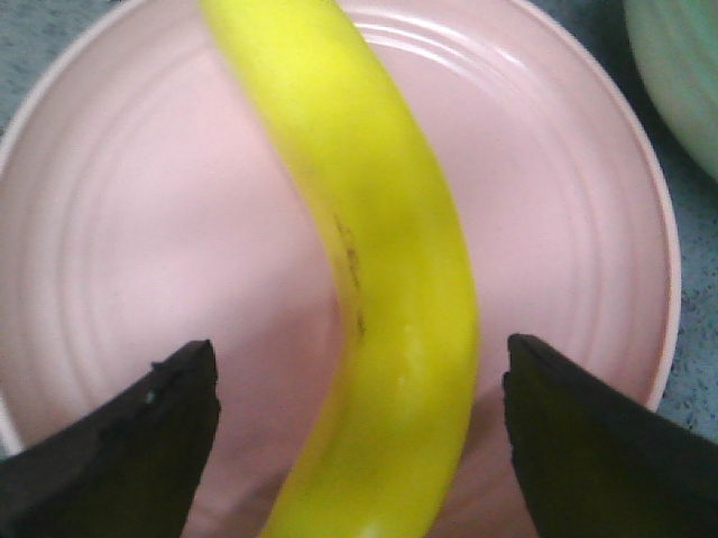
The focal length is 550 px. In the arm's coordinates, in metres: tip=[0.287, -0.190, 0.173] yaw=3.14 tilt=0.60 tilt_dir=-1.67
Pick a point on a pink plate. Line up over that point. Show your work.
Pink plate: pixel (155, 226)
Going straight down, the gripper lands at: (352, 401)
Offset right in the image: about -0.061 m
Offset up in the image: about 0.051 m
Image right, in the arm's axes = (cos(yaw), sin(yaw)) = (cos(3.14), sin(3.14)) = (-1.000, 0.002)
Image up, in the arm's axes = (-sin(yaw), cos(yaw)) = (-0.002, -1.000)
Move = offset right * image right + offset up * image up = -0.061 * (-1.000, 0.002) + 0.051 * (-0.002, -1.000) = (0.061, -0.051) m
Target = tip + move = (0.287, -0.190) + (0.061, -0.051) = (0.348, -0.241) m
Distance to move = sqrt(0.061^2 + (-0.051)^2) = 0.080 m
Lined up before moving (within 0.02 m)? 0.080 >= 0.02, so no
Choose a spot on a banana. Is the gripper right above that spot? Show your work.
Banana: pixel (373, 471)
Going straight down, the gripper lands at: (352, 401)
Offset right in the image: about 0.004 m
Offset up in the image: about -0.015 m
Image right, in the arm's axes = (cos(yaw), sin(yaw)) = (cos(3.14), sin(3.14)) = (-1.000, 0.002)
Image up, in the arm's axes = (-sin(yaw), cos(yaw)) = (-0.002, -1.000)
Move = offset right * image right + offset up * image up = 0.004 * (-1.000, 0.002) + (-0.015) * (-0.002, -1.000) = (-0.004, 0.015) m
Target = tip + move = (0.287, -0.190) + (-0.004, 0.015) = (0.283, -0.175) m
Distance to move = sqrt((-0.004)^2 + 0.015^2) = 0.016 m
Lined up (within 0.02 m)? 0.016 < 0.02, so yes
